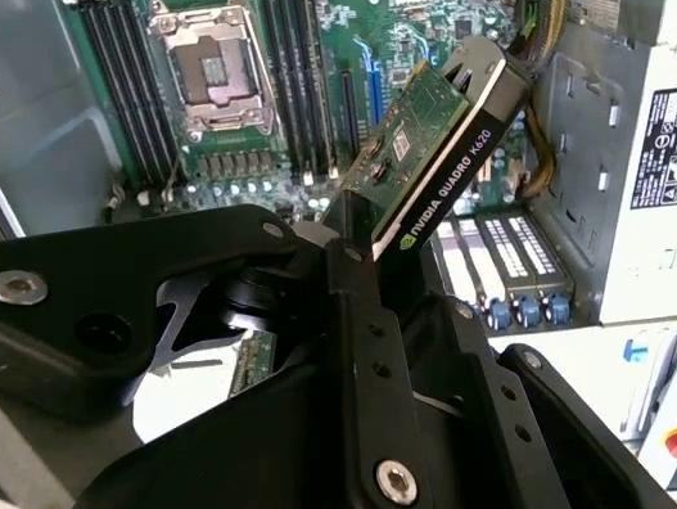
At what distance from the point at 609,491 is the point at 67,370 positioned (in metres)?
0.087

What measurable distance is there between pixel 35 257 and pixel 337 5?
0.326 m

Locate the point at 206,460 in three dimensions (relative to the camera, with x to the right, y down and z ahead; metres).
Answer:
(-0.017, 0.026, 0.065)

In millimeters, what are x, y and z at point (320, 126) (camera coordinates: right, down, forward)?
(-14, -99, 392)

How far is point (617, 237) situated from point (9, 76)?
356mm

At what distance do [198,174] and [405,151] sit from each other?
0.303m

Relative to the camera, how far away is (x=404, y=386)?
83 mm

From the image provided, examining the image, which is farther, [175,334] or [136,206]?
[136,206]

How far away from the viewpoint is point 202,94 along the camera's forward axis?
1.248 ft

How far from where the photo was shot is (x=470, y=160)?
0.426 feet

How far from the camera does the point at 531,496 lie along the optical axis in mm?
70

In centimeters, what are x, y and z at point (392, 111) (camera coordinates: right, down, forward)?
(1.8, -4.6, 16.4)

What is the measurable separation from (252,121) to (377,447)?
1.150 ft

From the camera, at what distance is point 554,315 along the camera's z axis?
33.2cm

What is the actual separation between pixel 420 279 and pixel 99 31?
1.102 ft

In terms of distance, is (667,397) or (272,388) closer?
(272,388)

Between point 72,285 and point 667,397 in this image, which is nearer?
point 72,285

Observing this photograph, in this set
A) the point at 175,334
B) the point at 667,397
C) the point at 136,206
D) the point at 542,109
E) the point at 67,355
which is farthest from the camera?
the point at 667,397

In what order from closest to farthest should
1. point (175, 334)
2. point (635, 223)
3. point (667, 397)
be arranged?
point (175, 334)
point (635, 223)
point (667, 397)

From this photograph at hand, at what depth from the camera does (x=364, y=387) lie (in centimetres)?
7.9

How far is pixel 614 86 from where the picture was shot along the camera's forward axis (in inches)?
10.43

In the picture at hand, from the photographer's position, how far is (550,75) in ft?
1.149

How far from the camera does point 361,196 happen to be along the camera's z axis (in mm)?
150
